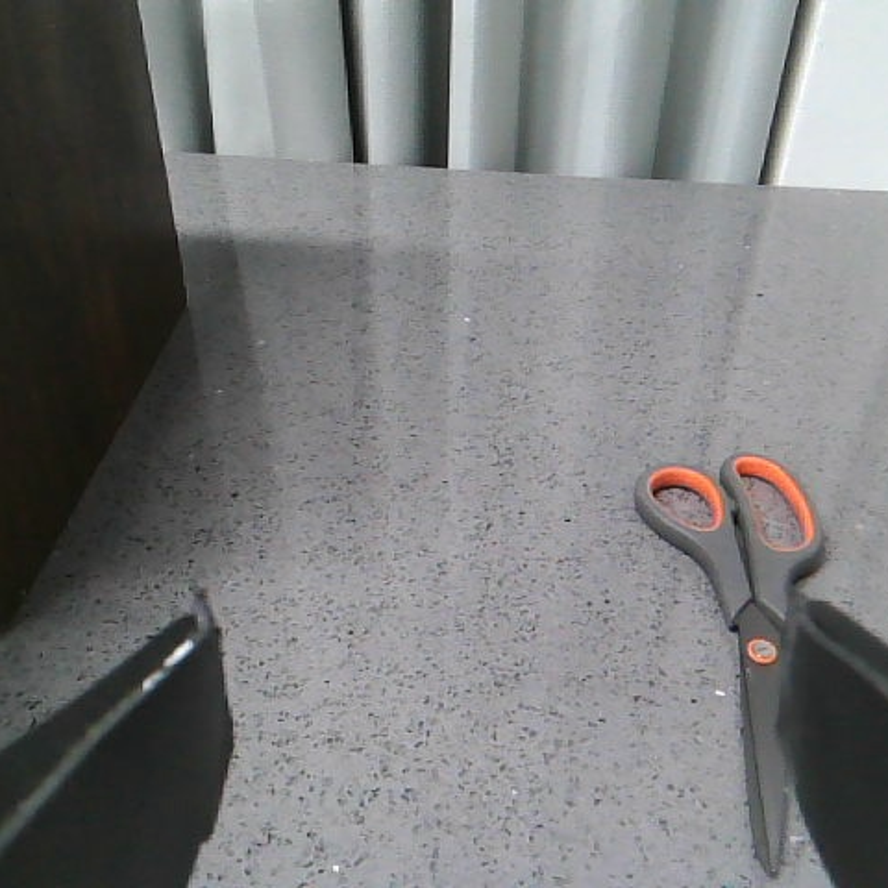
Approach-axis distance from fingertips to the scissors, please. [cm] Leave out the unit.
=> 22.4
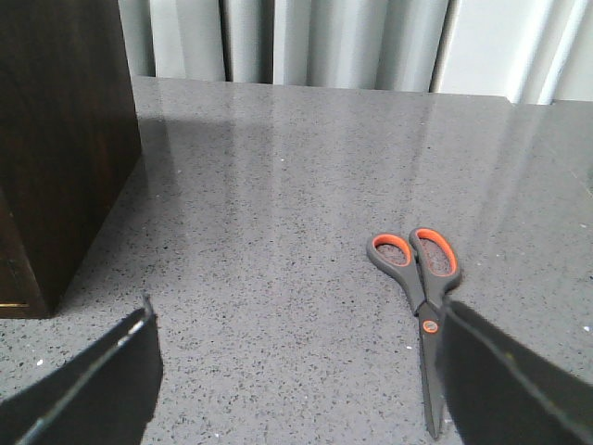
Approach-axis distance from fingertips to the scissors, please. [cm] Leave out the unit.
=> 23.2
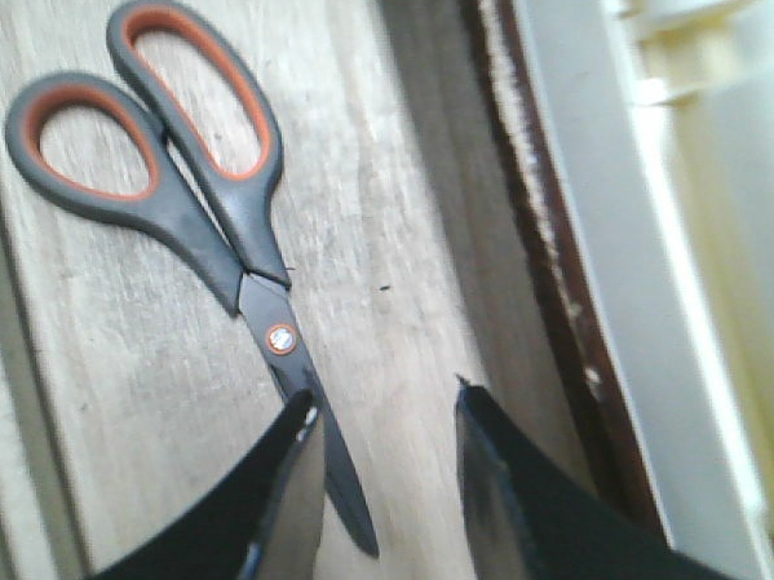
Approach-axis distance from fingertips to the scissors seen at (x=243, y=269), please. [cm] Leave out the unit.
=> 10.4
